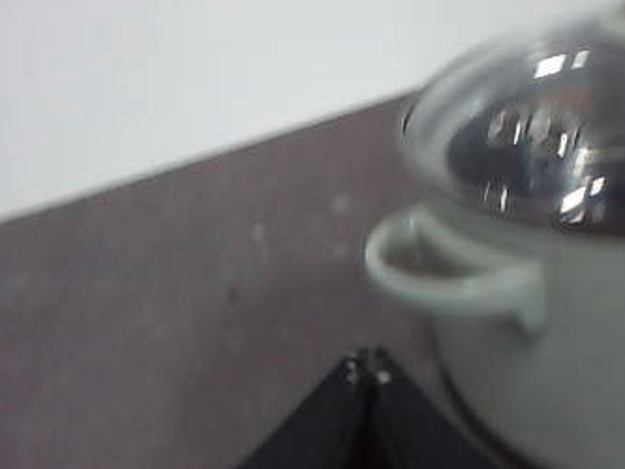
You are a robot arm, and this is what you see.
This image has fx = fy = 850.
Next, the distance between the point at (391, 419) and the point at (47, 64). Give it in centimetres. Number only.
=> 72.0
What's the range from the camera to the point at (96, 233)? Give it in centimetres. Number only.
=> 70.7
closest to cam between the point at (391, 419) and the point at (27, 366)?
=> point at (391, 419)
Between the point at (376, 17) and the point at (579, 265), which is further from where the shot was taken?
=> point at (376, 17)
